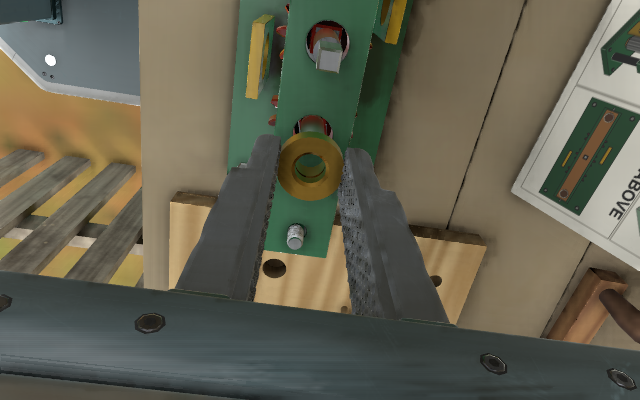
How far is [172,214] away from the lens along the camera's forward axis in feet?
1.338

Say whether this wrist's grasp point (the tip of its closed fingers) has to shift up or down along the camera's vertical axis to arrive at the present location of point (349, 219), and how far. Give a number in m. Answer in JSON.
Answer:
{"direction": "down", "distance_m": 0.024}

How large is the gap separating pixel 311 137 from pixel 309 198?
3.1cm

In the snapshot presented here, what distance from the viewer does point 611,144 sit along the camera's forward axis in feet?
1.139

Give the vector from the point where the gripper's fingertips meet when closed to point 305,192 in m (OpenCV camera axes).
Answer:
(-0.002, 0.013, -0.001)

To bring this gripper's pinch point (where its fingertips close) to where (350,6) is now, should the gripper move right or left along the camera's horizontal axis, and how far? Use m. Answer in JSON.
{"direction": "right", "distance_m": 0.020}

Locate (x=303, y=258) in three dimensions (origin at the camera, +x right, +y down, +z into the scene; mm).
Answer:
(-17, 59, 431)

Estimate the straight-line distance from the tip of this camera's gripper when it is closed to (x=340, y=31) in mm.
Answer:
85

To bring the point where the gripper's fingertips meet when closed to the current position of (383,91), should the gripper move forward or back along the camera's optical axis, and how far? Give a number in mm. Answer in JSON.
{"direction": "forward", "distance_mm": 152}

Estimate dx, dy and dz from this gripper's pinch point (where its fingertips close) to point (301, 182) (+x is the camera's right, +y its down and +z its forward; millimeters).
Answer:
(-4, 9, -2)

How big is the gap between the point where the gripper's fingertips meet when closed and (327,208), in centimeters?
6.5

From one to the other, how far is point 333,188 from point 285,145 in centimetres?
3.1

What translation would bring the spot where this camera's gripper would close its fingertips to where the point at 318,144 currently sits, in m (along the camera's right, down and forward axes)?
(0.004, -0.008, -0.011)

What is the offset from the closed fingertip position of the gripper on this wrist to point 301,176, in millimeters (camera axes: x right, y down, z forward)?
(-4, 5, 2)

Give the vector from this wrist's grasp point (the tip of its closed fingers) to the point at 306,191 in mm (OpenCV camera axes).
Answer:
(-2, 13, -1)

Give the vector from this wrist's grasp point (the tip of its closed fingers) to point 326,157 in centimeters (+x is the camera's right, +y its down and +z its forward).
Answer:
(0.8, -0.3, -0.9)

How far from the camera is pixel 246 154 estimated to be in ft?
1.258

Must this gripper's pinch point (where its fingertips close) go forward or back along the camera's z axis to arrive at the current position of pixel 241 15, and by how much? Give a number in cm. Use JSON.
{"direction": "forward", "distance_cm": 12.5}

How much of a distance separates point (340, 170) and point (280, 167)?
28 mm

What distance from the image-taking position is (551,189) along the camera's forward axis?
0.388 m
